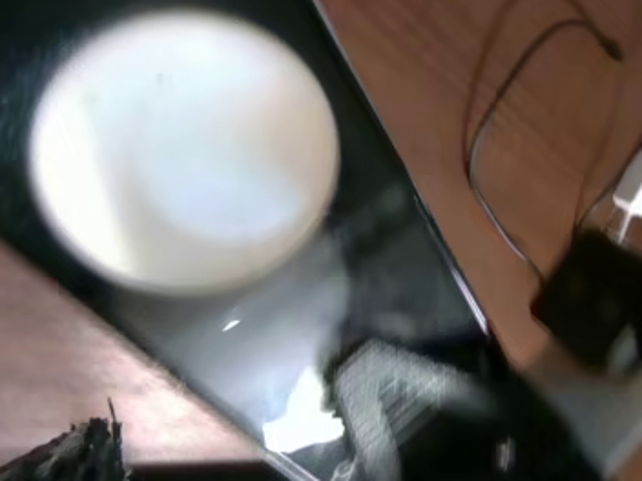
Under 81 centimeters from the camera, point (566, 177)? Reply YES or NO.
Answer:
YES.
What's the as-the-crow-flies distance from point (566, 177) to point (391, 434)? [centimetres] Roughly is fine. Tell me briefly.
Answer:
Approximately 44 centimeters.
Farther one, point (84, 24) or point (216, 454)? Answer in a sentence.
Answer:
Point (216, 454) is deeper.
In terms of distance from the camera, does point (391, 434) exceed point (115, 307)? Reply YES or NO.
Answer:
YES.
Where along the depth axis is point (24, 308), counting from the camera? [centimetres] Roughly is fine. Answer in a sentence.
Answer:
The camera is 32 centimeters from point (24, 308).
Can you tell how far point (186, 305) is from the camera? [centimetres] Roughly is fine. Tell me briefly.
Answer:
Roughly 13 centimeters.
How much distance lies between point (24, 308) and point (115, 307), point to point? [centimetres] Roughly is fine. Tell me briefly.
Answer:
Straight line: 22 centimeters.
